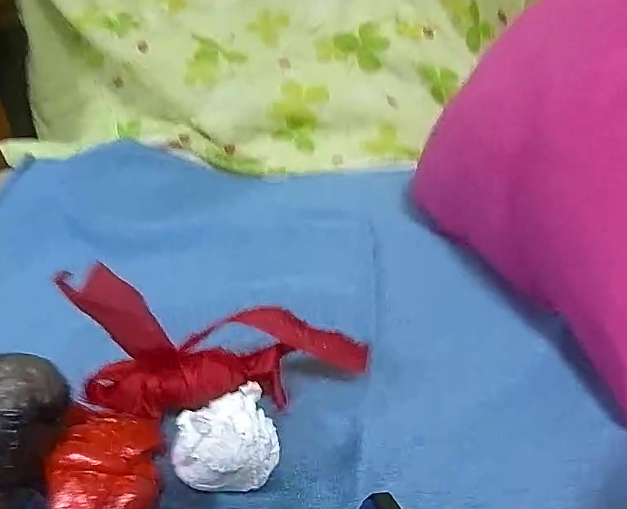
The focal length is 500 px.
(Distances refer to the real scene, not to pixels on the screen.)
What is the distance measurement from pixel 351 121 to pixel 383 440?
61.1cm

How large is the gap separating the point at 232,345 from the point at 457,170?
0.233 meters

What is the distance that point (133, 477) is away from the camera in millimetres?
210

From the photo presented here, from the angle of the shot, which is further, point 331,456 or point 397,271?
point 397,271

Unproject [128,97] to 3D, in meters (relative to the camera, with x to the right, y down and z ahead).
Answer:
(-0.339, -0.320, 0.902)

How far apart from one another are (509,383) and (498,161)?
15.9 centimetres

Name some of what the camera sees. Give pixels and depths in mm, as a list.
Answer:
- red bag [104, 490]: 197 mm

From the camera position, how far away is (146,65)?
0.780 meters

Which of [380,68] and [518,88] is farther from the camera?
[380,68]

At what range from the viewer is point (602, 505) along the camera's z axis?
7.97 inches

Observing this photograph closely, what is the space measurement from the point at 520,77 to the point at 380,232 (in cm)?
19.5

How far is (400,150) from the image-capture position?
0.759m

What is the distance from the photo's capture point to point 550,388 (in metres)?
0.272

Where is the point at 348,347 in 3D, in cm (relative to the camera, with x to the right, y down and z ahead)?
(2.0, 5.3, 28.5)

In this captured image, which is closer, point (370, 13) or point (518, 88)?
point (518, 88)

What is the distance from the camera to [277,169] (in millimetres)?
729

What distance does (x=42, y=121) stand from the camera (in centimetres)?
95.4

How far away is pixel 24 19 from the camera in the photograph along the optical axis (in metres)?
0.857
